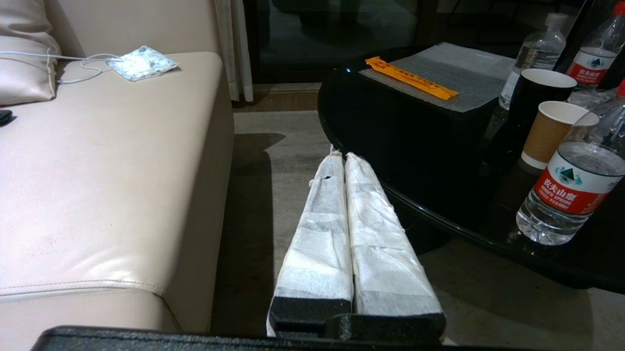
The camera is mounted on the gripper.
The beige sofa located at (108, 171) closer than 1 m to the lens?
yes
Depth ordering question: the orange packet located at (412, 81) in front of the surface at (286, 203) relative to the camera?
yes
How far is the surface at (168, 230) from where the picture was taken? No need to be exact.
The depth is 0.44 m.
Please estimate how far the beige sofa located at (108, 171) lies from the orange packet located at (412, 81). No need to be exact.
Roughly 0.69 m.
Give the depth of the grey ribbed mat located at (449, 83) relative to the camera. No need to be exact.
Depth: 0.81 m.
